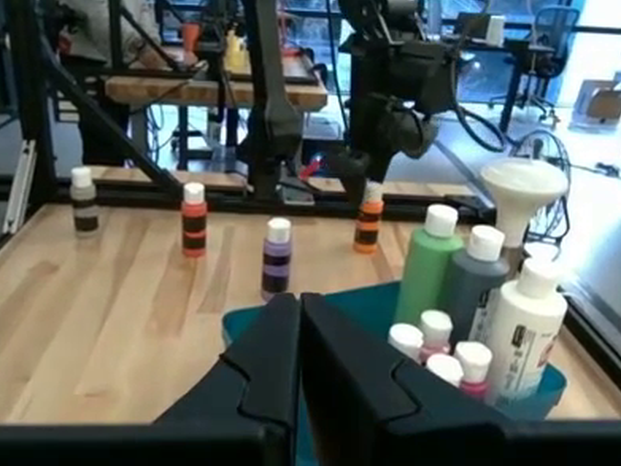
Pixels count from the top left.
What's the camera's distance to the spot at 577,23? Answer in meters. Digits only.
4.31
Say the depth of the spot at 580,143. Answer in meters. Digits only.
4.12
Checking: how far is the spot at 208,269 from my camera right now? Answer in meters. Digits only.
0.67
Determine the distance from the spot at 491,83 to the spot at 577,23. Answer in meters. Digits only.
0.76
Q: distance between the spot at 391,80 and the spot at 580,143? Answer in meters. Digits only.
4.04
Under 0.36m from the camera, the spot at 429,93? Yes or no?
No.
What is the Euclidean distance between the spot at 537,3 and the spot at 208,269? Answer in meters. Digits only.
4.55
